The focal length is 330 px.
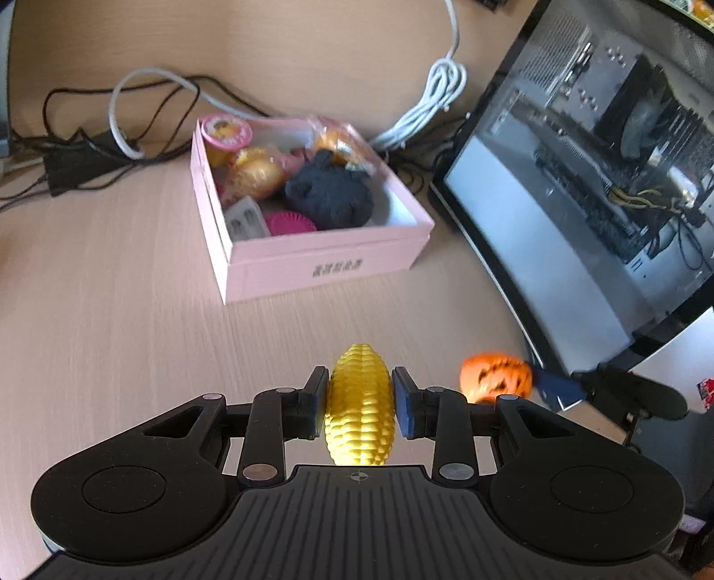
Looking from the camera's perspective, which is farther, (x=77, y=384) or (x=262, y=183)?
(x=262, y=183)

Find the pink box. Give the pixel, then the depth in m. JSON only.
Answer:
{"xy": [321, 263], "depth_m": 0.276}

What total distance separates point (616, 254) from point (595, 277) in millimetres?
88

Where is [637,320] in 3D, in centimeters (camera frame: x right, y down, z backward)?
(29.5, 2.7, -26.4)

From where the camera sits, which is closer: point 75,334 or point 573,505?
point 573,505

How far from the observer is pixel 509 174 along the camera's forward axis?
1.175 ft

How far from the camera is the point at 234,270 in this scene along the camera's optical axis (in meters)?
0.232

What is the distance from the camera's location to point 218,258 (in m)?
0.247

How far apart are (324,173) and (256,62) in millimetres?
186

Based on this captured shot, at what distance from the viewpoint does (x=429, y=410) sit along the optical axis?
0.104 m

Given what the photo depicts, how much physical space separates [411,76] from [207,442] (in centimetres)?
47.8

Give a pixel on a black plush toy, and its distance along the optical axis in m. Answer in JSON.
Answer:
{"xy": [330, 194], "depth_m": 0.297}

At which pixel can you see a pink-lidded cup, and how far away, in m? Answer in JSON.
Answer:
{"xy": [226, 132], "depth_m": 0.290}

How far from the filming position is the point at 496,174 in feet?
1.235

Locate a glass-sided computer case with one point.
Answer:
(603, 179)

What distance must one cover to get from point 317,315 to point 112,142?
314 mm

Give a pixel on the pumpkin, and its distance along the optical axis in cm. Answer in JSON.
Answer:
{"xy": [495, 377], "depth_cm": 20.6}

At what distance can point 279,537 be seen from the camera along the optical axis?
0.043 m

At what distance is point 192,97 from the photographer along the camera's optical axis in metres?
0.315

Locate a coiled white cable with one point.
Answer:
(442, 89)

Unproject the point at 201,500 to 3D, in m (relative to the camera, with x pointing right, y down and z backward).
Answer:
(-0.029, 0.038, -0.049)

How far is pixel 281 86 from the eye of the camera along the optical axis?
354mm
